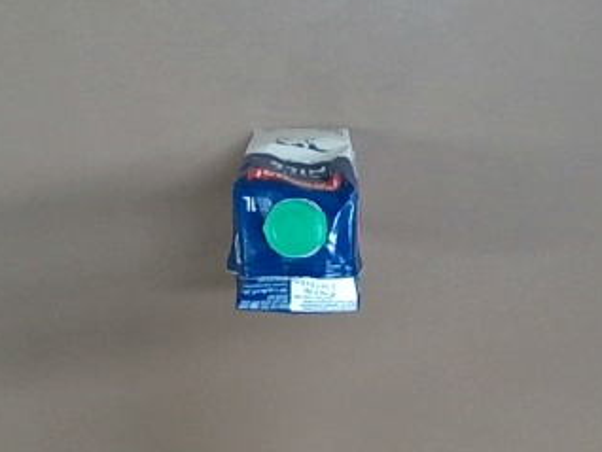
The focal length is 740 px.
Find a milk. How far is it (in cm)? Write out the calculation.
Position in the image: (296, 220)
Opposite edges: (233, 221), (356, 221)
Span in pixels = 356 − 233 = 123 px
Actual span ≈ 6.8 cm
Depth = focal length × actual span / span in pixels = 740 × 6.8 / 123 = 40.9 cm
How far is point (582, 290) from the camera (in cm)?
61.7
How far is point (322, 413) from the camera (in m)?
0.651
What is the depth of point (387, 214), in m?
0.598
